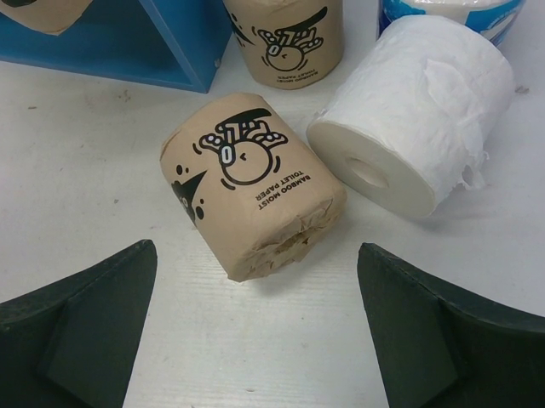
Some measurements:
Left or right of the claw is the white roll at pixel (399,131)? Right.
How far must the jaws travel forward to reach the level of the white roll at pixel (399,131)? 96 millimeters.
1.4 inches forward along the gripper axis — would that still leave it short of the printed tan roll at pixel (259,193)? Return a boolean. True
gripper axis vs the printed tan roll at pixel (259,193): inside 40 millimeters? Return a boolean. False
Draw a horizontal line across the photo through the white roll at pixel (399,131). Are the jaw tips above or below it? Below.
